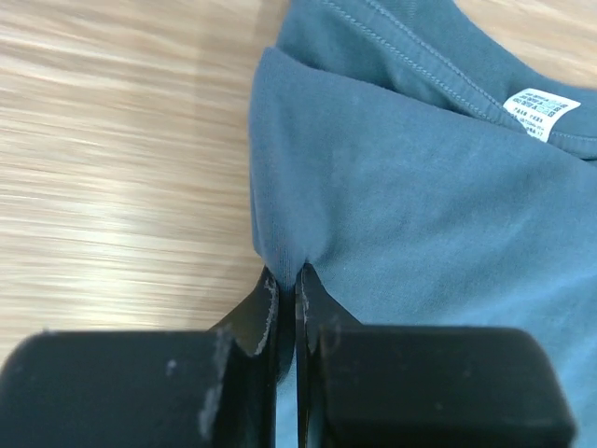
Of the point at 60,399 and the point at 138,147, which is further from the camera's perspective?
the point at 138,147

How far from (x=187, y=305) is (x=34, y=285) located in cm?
6.6

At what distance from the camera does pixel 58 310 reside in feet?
0.54

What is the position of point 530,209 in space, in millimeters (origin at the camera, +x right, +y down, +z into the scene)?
(112, -8, 176)

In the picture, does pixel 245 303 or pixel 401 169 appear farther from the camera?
pixel 401 169

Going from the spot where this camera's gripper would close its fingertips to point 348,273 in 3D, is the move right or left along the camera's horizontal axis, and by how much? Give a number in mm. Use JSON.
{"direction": "right", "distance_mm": 26}

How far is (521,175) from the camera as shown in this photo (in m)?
0.17

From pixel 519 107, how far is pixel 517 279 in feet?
0.28

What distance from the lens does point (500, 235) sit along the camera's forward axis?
17.7 cm

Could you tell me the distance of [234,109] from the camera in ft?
0.49

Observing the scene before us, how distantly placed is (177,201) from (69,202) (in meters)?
0.04

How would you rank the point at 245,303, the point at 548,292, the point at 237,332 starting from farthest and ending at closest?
the point at 548,292 → the point at 245,303 → the point at 237,332

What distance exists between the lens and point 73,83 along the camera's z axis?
139mm

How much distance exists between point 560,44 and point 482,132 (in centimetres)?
5.3

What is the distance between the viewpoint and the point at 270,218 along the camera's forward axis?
0.14m

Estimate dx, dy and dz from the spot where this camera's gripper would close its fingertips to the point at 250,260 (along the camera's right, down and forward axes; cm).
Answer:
(-1.9, -0.2, 2.1)

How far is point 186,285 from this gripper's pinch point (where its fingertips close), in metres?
0.05

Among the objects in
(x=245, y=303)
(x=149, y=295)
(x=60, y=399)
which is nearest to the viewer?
(x=60, y=399)

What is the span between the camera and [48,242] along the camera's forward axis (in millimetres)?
154

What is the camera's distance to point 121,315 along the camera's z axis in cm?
16.8

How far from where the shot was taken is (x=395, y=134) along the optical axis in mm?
157

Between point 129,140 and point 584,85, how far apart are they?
207 millimetres

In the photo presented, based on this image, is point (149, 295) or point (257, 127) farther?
point (149, 295)

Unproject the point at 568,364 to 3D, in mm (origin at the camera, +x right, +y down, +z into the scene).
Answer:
(158, 81, 213)

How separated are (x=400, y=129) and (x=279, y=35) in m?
0.06

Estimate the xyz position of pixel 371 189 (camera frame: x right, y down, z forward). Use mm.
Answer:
(32, -16, 162)

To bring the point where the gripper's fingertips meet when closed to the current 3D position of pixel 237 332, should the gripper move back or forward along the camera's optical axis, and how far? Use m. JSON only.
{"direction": "back", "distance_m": 0.070}
